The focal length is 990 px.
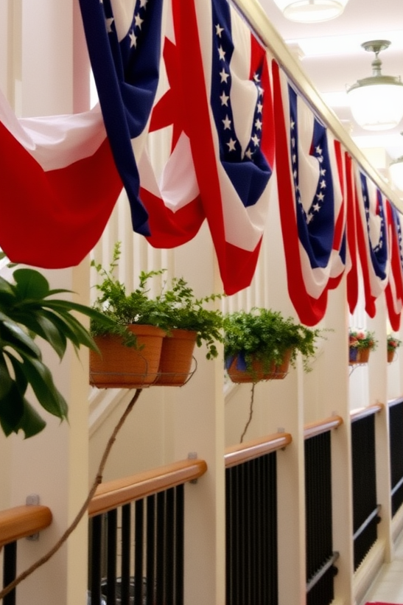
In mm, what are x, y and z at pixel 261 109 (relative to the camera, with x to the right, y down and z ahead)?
(178, -567, 2870)

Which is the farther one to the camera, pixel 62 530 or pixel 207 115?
pixel 207 115

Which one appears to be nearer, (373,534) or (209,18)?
(209,18)

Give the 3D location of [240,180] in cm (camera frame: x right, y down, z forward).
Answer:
(10, -32, 256)

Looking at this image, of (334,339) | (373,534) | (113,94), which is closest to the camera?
(113,94)

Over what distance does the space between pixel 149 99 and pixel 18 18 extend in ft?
3.52

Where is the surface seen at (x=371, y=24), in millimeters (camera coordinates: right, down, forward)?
(1077, -1755, 6135)

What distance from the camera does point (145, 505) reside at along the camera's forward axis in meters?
2.95

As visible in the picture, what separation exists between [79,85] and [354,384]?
27.2 ft

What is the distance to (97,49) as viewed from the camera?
1.69 metres

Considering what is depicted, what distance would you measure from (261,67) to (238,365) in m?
1.28

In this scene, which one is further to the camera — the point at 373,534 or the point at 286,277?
the point at 373,534

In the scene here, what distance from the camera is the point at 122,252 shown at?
13.7ft

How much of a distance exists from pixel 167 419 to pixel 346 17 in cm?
284

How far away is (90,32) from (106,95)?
12 centimetres

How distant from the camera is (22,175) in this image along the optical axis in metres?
1.52

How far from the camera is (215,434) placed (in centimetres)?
300

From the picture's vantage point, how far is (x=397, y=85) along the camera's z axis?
568cm

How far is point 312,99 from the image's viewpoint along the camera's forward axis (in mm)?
4108

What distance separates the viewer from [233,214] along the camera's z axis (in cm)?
251

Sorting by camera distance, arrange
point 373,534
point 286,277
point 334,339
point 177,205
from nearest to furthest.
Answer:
point 177,205
point 286,277
point 334,339
point 373,534

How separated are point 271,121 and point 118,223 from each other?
118 centimetres

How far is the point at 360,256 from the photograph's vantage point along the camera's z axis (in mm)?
5052
